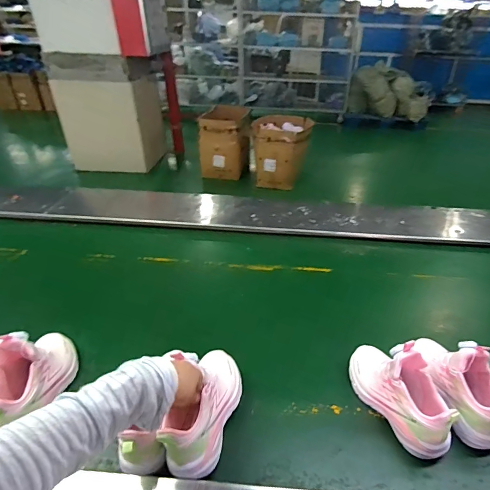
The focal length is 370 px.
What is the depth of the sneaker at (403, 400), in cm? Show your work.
Edge pixels: (363, 345), (436, 459)
True span across the line of sight ≈ 23.5 cm
Span in pixels = sqrt((436 - 363)^2 + (459 - 345)^2) = 135 px
Distance = focal length * true span / span in pixels = 370 * 23.5 / 135 = 64.4 cm
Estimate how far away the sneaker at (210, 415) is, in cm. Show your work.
Edge pixels: (236, 364), (170, 474)
True span across the line of sight ≈ 21.0 cm
Span in pixels = sqrt((236 - 170)^2 + (474 - 364)^2) = 128 px
Distance = focal length * true span / span in pixels = 370 * 21.0 / 128 = 60.7 cm
